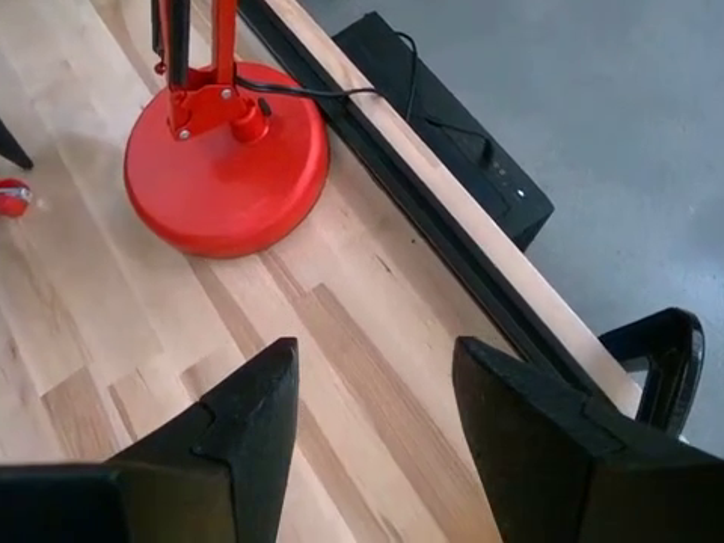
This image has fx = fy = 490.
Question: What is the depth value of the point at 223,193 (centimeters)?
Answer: 32.3 centimeters

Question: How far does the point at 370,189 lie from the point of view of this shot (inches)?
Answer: 13.5 inches

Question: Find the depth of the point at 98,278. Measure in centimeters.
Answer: 34.2 centimeters

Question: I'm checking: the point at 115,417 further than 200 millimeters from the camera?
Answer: yes

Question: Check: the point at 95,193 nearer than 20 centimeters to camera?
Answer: no

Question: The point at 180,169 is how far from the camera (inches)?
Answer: 13.0 inches

